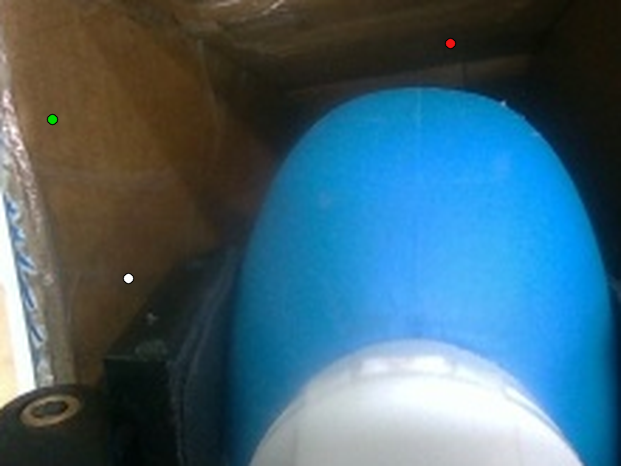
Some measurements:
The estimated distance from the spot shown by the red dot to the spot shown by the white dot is 13 centimeters.
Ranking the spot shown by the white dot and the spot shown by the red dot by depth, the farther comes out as the spot shown by the red dot.
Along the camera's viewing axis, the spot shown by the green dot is 9 centimeters out.
